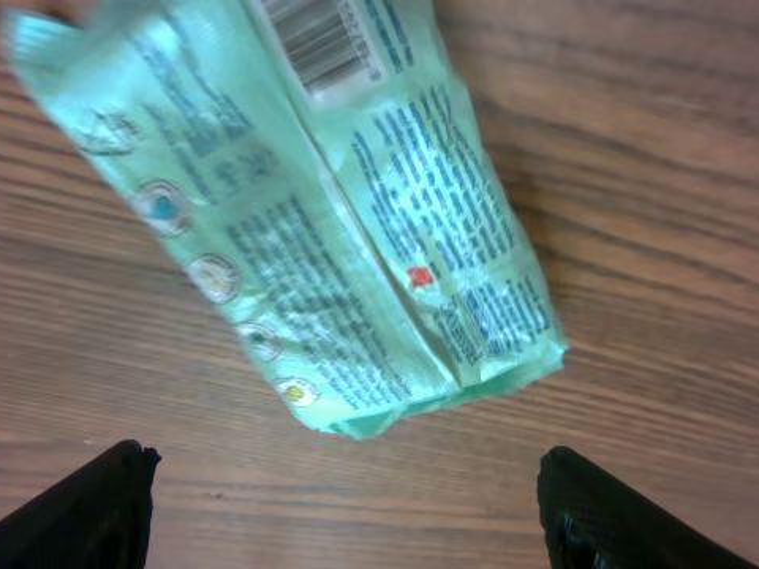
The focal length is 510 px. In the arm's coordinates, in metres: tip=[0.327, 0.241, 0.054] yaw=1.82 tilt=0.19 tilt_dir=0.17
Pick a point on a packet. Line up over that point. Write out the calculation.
Packet: at (315, 222)
Going straight down, the gripper lands at: (360, 341)
Gap right in the image ≈ -0.010 m
Gap up in the image ≈ 0.030 m
Image right, in the arm's axes = (cos(yaw), sin(yaw)) = (cos(1.82), sin(1.82)) = (-0.247, 0.969)
Image up, in the arm's axes = (-sin(yaw), cos(yaw)) = (-0.969, -0.247)
Move = gap right × image right + gap up × image up = -0.010 × (-0.247, 0.969) + 0.030 × (-0.969, -0.247) = (-0.027, -0.017) m
New position = tip + move = (0.327, 0.241) + (-0.027, -0.017) = (0.300, 0.224) m
Length of the move = √((-0.027)² + (-0.017)²) = 0.032 m
Lined up before the move (within 0.02 m)? 0.032 ≥ 0.02, so no
